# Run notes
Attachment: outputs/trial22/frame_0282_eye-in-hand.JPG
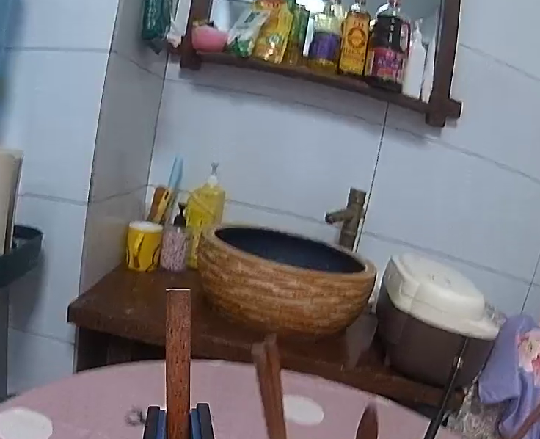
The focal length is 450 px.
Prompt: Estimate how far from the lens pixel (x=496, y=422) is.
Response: About 765 mm.

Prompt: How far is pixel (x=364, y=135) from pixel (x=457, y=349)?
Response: About 627 mm.

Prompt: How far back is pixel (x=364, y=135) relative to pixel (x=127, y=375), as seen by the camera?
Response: About 598 mm.

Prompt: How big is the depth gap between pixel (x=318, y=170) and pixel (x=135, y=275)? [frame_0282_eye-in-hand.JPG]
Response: About 195 mm.

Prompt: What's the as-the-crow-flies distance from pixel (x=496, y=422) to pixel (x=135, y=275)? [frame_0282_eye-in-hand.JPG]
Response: About 861 mm.

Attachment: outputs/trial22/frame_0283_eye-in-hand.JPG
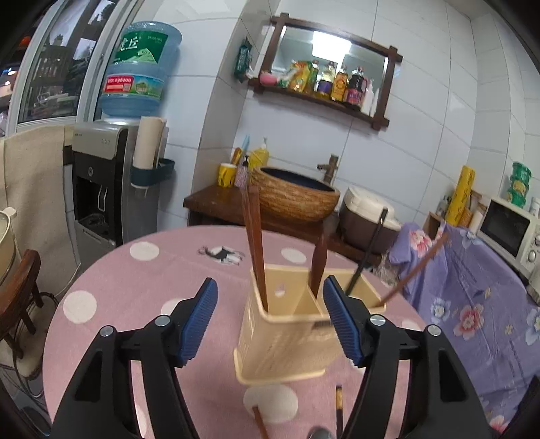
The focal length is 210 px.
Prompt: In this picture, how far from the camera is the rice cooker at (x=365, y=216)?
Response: About 647 mm.

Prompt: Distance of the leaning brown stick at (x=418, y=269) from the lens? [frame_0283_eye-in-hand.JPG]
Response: About 178 mm.

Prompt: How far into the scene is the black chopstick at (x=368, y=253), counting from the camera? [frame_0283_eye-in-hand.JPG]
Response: About 240 mm.

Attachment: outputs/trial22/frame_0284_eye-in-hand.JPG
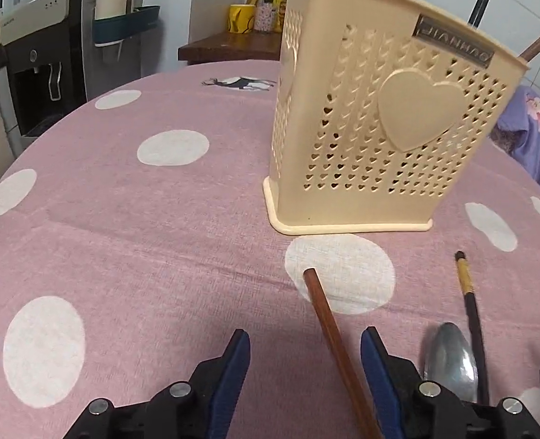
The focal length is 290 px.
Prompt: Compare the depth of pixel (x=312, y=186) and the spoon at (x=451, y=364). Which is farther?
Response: Pixel (x=312, y=186).

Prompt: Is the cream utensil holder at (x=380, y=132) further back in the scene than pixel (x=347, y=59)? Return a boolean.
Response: True

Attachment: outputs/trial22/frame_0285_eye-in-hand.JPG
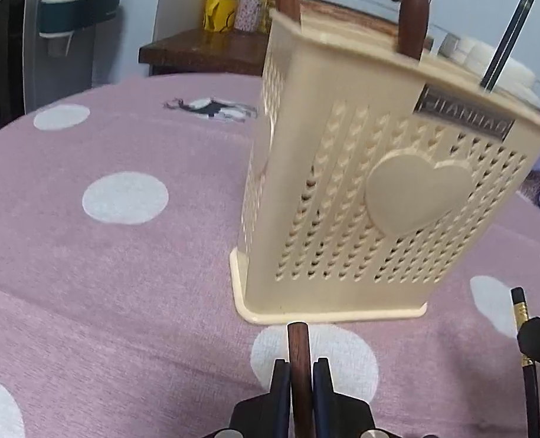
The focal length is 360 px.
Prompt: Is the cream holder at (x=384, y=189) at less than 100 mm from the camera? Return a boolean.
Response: False

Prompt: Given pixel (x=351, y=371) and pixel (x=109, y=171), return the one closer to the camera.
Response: Pixel (x=351, y=371).

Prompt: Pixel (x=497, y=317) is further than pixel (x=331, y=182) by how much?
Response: About 98 mm.

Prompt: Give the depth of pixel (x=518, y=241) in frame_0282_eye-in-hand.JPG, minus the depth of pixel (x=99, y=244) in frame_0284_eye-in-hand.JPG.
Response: 1044 mm.

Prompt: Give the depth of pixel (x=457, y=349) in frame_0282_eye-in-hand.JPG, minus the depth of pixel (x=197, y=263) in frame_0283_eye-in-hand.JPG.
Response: 326 mm.

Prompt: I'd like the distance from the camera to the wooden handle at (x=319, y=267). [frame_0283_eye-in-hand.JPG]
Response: About 211 mm.

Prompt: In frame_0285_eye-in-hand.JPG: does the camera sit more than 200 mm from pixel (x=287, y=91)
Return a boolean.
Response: False

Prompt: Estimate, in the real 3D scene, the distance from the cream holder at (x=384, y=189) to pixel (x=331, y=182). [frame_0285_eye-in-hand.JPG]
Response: About 24 mm.

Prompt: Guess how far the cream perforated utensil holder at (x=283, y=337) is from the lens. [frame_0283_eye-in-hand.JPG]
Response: About 164 mm.

